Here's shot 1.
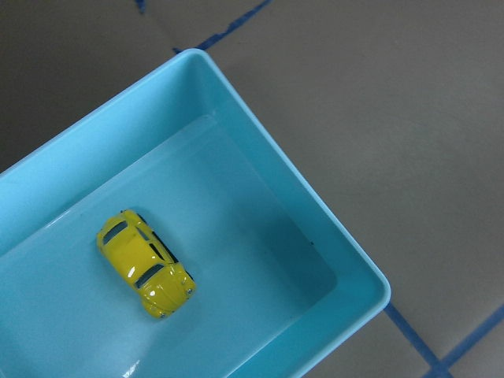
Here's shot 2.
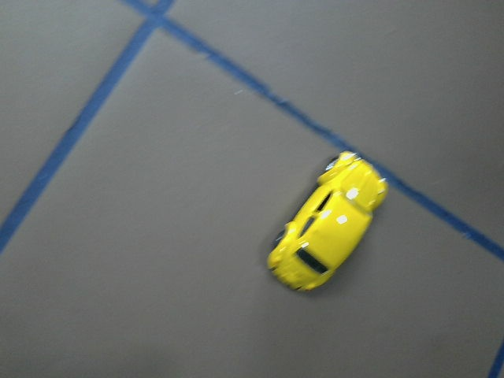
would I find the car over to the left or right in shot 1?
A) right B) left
B
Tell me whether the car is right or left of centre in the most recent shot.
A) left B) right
B
